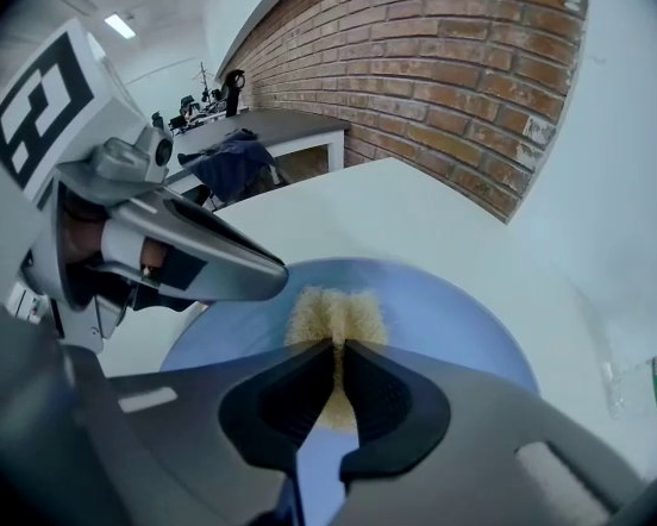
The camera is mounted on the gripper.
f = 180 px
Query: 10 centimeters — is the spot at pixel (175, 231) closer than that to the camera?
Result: Yes
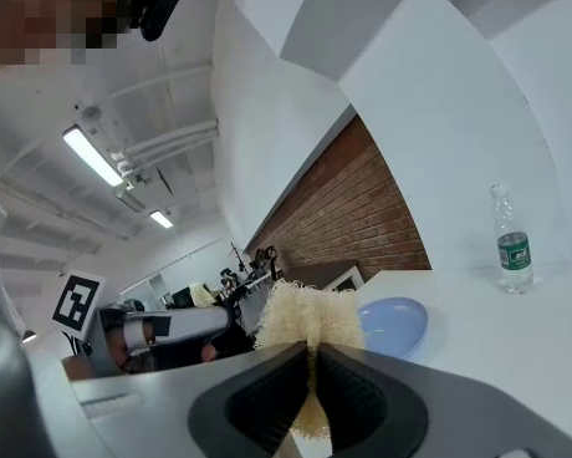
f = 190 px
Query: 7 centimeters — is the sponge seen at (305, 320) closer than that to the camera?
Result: No
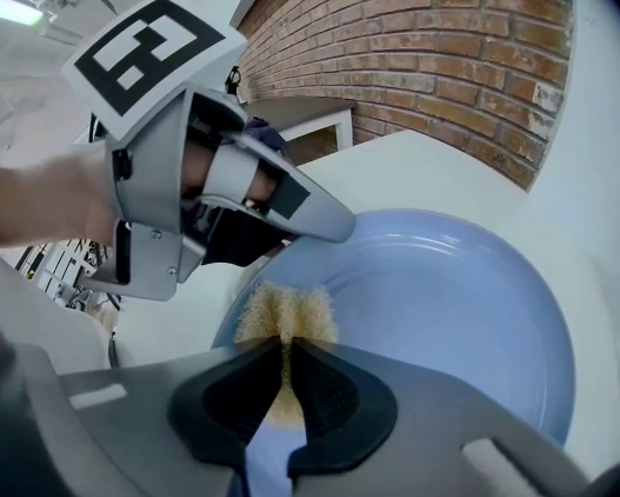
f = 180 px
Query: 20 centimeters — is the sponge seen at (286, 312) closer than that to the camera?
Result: Yes
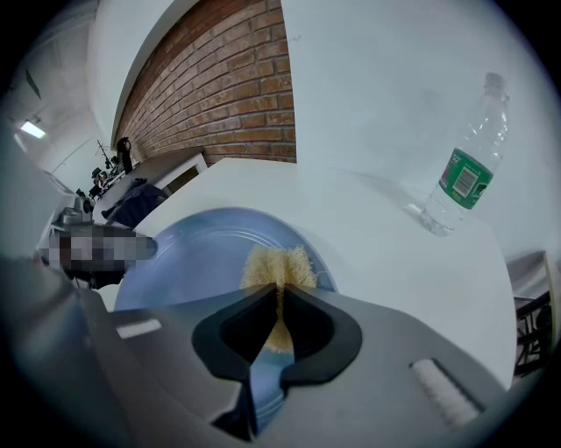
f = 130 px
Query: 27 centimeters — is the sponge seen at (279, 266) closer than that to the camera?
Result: Yes
